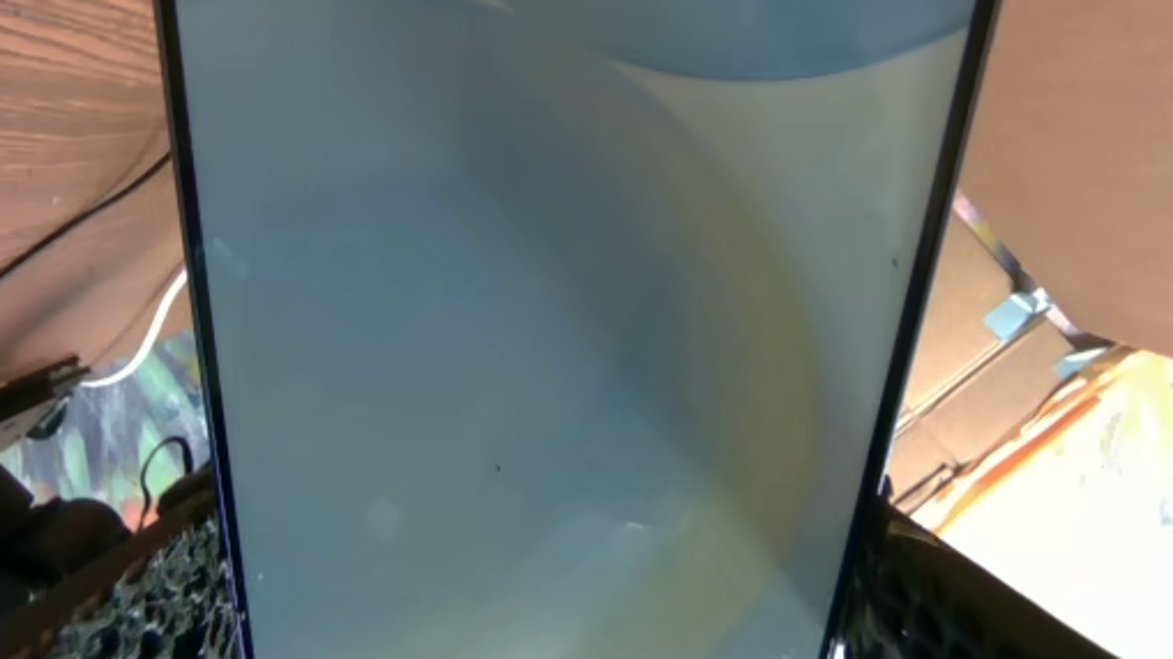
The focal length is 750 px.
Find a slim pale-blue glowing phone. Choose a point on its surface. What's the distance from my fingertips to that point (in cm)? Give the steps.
Where the fingertips would meet: pixel (546, 531), depth ≈ 9.5 cm
Slim pale-blue glowing phone: pixel (551, 312), depth ≈ 7.7 cm
Forward = object depth − fingertip depth = 7.7 − 9.5 = -1.8 cm
Right of the fingertips ≈ 0.1 cm
Down from the fingertips ≈ -2.9 cm
Distance = √(forward² + right² + down²) = √((-1.8)² + 0.1² + (-2.9)²) = 3.4 cm
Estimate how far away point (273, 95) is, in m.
0.071
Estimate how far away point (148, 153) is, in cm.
44.3
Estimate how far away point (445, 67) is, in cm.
7.0
